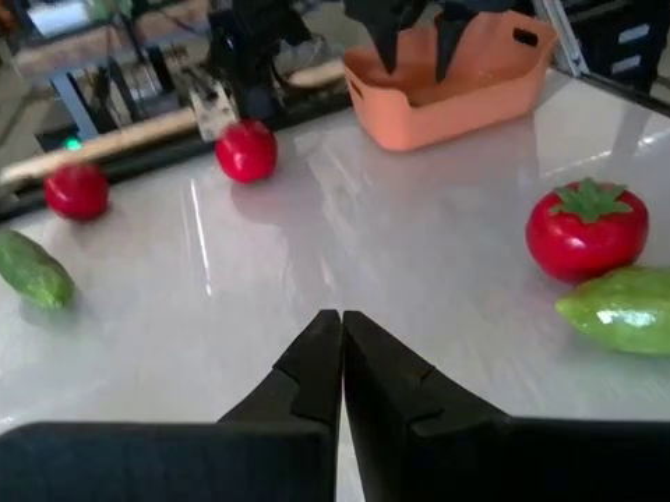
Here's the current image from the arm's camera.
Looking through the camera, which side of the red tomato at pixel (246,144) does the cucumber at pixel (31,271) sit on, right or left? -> left
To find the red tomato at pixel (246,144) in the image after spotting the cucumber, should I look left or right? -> right
